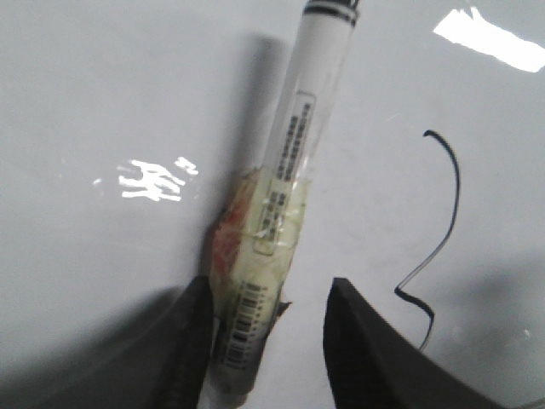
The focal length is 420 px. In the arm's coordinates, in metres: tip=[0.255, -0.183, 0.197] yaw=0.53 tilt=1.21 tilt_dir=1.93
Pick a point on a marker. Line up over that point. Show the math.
Marker: at (256, 236)
Spot straight below the gripper: (271, 307)
Error right in the picture ~ -0.012 m
Error up in the picture ~ 0.008 m
Picture right, in the arm's axes = (cos(yaw), sin(yaw)) = (cos(0.53), sin(0.53)) = (0.863, 0.506)
Picture up, in the arm's axes = (-sin(yaw), cos(yaw)) = (-0.506, 0.863)
Move = error right * picture right + error up * picture up = -0.012 * (0.863, 0.506) + 0.008 * (-0.506, 0.863) = (-0.014, 0.001) m
New position = tip + move = (0.255, -0.183) + (-0.014, 0.001) = (0.241, -0.182) m
Length of the move = sqrt((-0.014)**2 + 0.001**2) = 0.014 m
Lined up to begin with (within 0.02 m)? 0.014 < 0.02, so yes
